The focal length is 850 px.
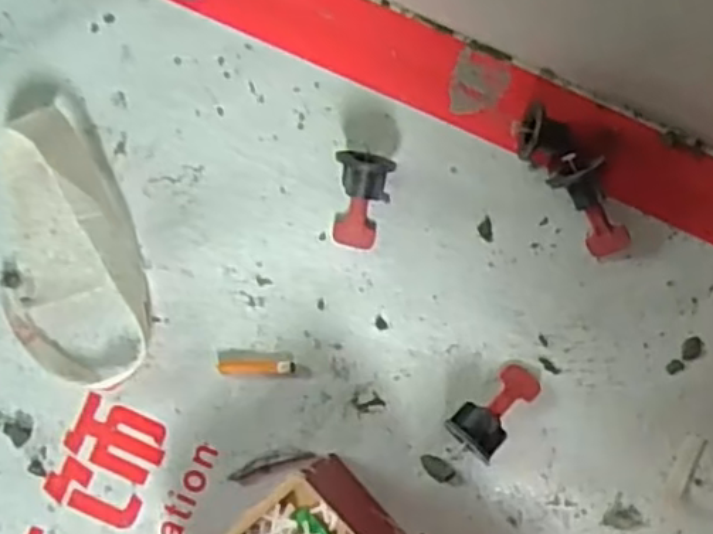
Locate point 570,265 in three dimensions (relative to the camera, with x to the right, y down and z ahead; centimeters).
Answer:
(11.7, -0.1, 45.4)

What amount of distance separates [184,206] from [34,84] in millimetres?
107

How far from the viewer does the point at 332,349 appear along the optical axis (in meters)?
0.483

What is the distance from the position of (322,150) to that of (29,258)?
17.6 cm

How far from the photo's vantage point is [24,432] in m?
0.524

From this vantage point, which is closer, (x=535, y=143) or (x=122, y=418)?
(x=535, y=143)

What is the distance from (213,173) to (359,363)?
0.133m

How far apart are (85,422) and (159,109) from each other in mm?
181

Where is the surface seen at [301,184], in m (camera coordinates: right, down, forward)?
(-0.028, -0.045, 0.489)

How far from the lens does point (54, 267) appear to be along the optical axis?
518 millimetres

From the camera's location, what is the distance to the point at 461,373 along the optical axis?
1.529 feet

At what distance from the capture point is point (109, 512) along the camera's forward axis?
0.509 m

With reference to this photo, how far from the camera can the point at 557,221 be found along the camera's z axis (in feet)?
1.494

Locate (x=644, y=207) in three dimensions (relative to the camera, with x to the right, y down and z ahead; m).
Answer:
(0.155, -0.033, 0.443)

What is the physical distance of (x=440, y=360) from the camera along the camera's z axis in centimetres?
46.9

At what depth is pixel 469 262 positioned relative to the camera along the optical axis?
46.4 cm

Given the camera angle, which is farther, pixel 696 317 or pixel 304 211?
pixel 304 211

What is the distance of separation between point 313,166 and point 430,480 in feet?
0.613

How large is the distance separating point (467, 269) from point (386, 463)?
11.7 centimetres

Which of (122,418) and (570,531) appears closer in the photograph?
(570,531)

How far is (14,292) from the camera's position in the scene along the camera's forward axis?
0.515 metres
